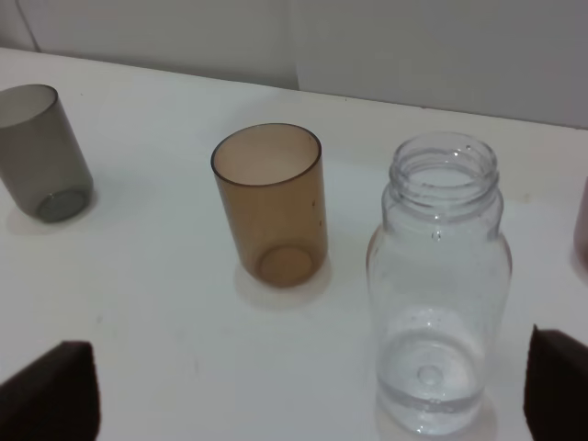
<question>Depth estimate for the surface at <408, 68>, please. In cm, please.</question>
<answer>Somewhere near 53.8 centimeters.</answer>
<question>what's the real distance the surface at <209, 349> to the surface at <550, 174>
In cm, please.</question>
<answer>Somewhere around 30.3 centimeters.</answer>
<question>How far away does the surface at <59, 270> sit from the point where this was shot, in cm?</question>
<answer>42.5 centimeters from the camera.</answer>
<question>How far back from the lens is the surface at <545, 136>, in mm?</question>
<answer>I'd estimate 492 millimeters.</answer>
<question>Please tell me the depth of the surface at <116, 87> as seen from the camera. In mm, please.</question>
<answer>Looks like 661 millimeters.</answer>
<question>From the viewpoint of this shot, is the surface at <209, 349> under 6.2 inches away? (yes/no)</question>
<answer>no</answer>
